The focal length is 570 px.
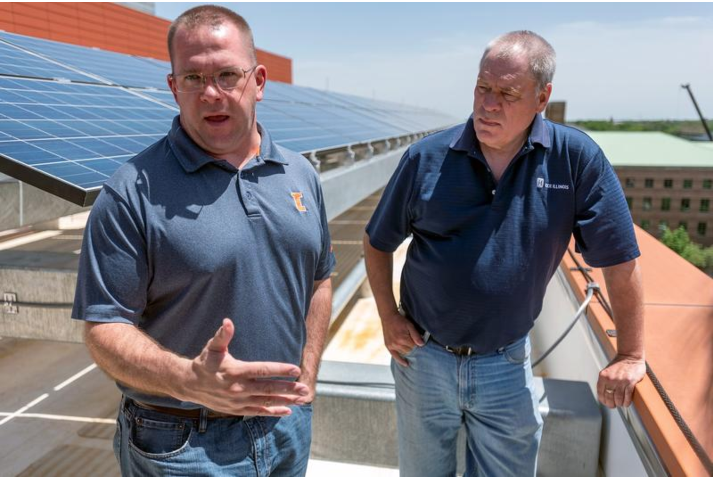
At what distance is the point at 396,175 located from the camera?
2.26 metres

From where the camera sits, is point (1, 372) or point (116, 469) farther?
point (1, 372)

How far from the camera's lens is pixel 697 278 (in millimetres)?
3984

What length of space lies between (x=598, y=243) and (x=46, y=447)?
4780mm

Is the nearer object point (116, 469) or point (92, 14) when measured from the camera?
point (116, 469)

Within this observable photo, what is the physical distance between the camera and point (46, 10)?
1543 centimetres

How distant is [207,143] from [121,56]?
855 cm

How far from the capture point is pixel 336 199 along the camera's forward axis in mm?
5848

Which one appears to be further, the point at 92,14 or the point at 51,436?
the point at 92,14

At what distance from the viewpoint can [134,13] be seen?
19812mm

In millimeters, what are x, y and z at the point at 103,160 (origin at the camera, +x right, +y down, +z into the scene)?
(-1386, -426, 3121)

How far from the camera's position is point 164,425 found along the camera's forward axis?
166 centimetres

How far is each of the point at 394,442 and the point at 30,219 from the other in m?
2.71

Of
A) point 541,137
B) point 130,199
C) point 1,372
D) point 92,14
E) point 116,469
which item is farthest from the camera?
point 92,14

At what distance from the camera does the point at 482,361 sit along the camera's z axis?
2.20m

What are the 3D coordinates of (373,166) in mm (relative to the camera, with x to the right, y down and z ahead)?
(231, -990, 7895)

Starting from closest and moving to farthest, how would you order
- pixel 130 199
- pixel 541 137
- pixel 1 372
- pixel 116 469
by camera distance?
pixel 130 199 → pixel 541 137 → pixel 116 469 → pixel 1 372

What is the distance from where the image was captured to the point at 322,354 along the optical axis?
6.89ft

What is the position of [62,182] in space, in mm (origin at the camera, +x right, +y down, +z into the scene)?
(-1265, -238, 2451)

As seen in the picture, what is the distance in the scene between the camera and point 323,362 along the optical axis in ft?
12.4

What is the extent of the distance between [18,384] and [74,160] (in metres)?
4.37

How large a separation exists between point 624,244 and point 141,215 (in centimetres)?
163

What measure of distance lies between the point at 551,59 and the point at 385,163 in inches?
274
